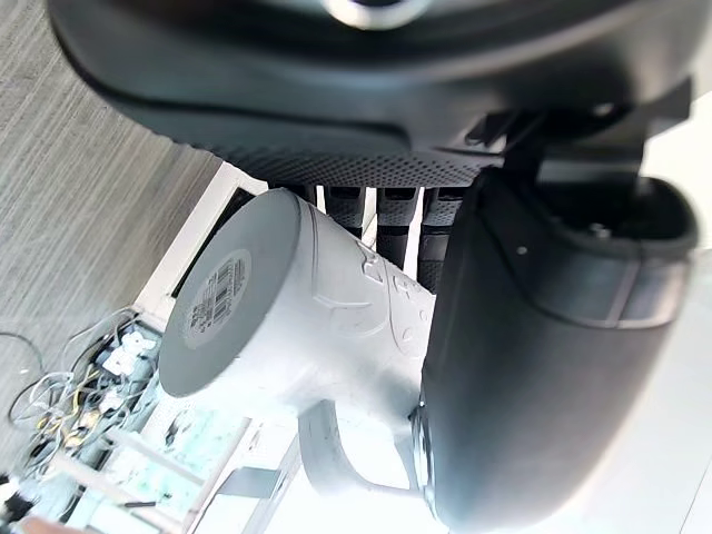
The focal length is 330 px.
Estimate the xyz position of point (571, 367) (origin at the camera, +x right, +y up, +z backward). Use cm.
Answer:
(3.0, -1.3, -5.0)

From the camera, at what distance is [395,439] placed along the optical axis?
9.5cm

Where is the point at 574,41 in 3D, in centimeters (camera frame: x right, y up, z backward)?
(2.4, 2.9, -3.9)

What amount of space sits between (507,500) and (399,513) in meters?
0.032

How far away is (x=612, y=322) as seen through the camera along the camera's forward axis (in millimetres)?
45

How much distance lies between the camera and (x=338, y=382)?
0.085 metres

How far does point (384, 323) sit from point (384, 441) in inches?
1.33

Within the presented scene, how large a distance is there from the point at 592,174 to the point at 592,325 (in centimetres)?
2.2

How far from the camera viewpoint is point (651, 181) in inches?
1.99

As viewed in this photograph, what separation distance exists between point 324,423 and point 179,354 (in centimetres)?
4.7

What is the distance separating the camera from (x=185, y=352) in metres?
0.092

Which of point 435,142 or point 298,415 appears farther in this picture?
point 298,415

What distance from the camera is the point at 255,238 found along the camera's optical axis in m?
0.093

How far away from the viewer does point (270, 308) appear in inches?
2.87

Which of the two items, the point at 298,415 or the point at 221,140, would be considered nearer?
the point at 221,140

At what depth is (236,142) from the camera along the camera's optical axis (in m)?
0.062

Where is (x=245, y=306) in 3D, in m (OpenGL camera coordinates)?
(-0.030, -0.006, -0.080)

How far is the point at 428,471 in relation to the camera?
81 millimetres

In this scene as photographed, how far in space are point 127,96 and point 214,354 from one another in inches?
2.16
